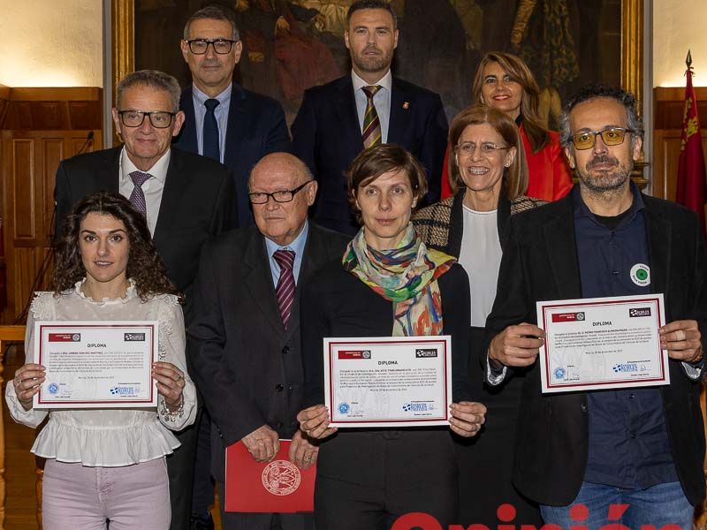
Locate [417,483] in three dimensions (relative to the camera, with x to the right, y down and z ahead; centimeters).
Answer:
(17, 59, 263)

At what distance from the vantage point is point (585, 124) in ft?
8.12

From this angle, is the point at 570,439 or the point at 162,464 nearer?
the point at 570,439

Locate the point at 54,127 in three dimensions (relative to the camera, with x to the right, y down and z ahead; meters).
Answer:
(-3.17, -1.46, 10.43)

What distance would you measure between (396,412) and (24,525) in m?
2.96

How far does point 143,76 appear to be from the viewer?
10.8 ft

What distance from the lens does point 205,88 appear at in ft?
12.4

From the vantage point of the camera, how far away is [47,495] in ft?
9.50

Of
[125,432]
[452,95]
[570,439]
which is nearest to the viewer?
[570,439]

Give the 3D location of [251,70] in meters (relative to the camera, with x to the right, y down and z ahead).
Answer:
(-1.03, -1.96, 9.82)

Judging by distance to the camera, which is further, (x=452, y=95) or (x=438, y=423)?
(x=452, y=95)

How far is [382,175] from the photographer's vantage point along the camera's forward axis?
2710 millimetres

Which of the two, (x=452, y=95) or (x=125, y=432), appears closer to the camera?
(x=125, y=432)

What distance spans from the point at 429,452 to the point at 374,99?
1.78 meters

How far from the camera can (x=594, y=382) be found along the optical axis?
245cm

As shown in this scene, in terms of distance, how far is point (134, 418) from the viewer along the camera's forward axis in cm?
296

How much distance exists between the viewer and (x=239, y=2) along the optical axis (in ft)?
32.2

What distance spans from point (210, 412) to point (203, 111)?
131cm

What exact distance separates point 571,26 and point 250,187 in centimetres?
746

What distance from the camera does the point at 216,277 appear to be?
312cm

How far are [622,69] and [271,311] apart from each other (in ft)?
25.1

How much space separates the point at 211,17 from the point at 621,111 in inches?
72.0

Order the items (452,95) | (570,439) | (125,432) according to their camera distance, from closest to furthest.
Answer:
(570,439)
(125,432)
(452,95)
